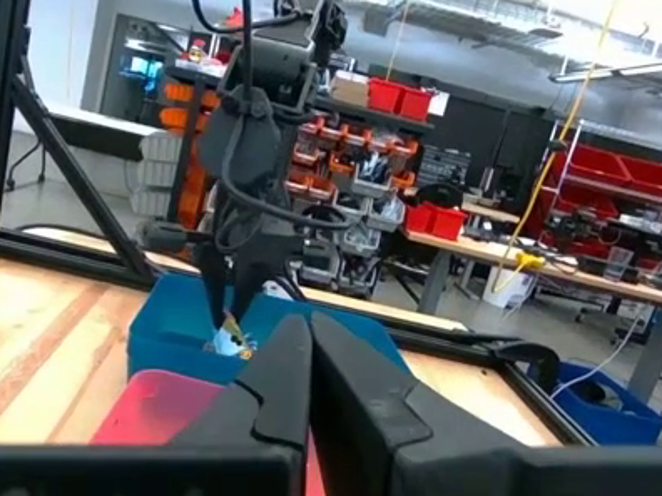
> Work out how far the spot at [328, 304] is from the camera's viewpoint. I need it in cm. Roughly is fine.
75 cm, roughly.
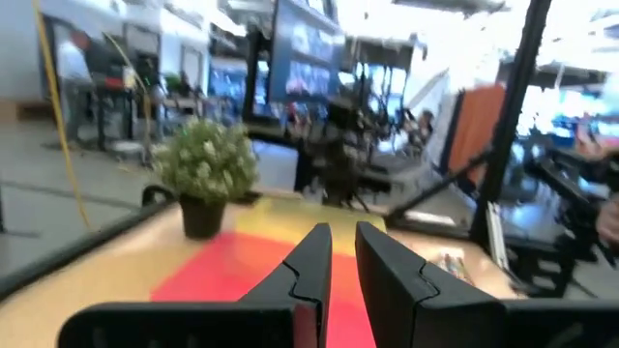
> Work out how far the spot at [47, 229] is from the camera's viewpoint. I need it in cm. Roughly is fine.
208 cm, roughly.
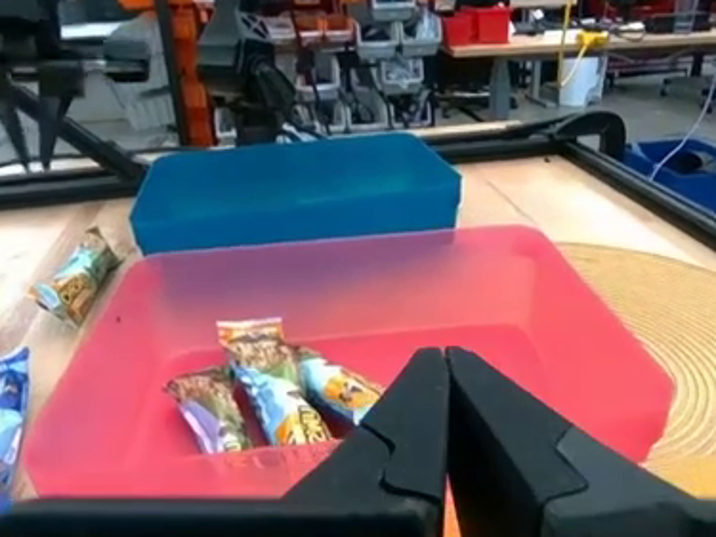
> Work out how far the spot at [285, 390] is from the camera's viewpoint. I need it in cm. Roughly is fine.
31 cm, roughly.
